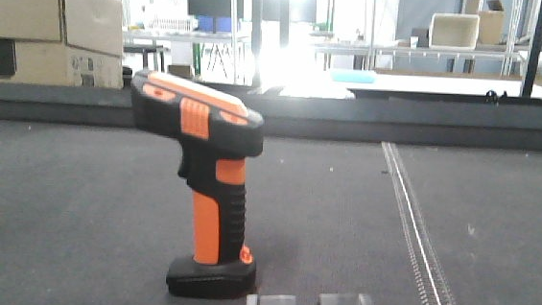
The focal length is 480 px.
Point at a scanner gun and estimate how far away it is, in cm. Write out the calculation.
Pixel: (213, 178)
Edges: (198, 83), (198, 297)
Apparent span = 297 - 83 = 214 px
True span ~ 18.3 cm
Distance from the camera = focal length * true span / apparent span = 480 * 18.3 / 214 = 41.0 cm
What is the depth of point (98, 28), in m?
1.123
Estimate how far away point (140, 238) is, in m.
0.528
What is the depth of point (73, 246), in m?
0.503
